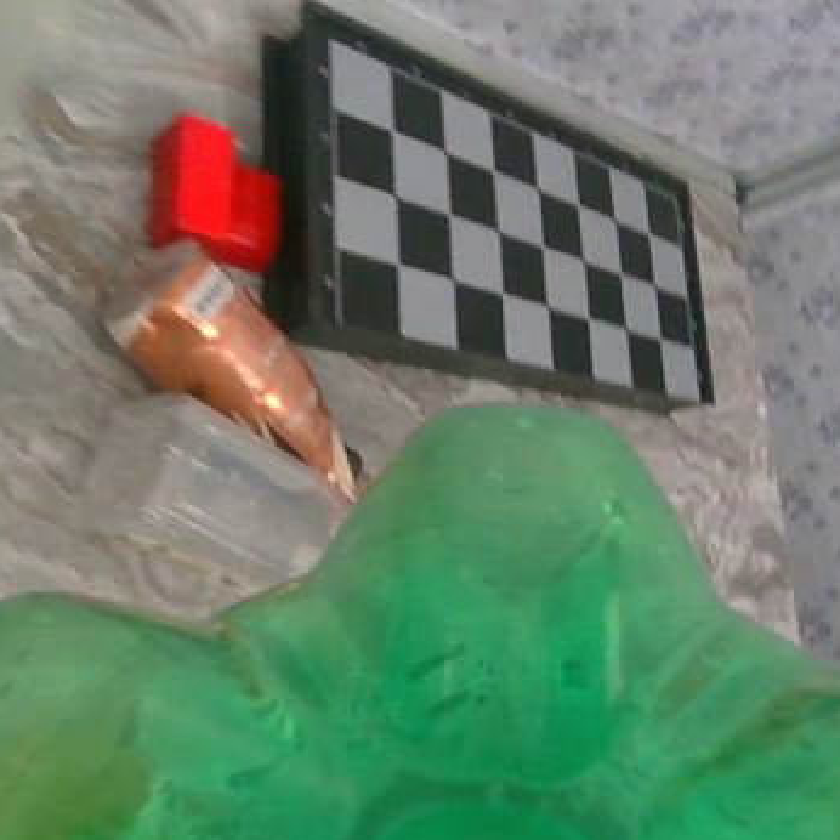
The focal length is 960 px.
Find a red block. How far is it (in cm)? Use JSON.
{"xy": [214, 193], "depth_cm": 45.5}
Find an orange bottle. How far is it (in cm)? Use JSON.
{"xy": [229, 348], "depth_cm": 40.5}
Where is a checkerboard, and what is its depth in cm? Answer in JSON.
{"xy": [494, 212], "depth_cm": 57.5}
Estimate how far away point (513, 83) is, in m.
0.710
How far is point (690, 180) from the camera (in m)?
0.849
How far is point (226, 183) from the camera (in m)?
0.461
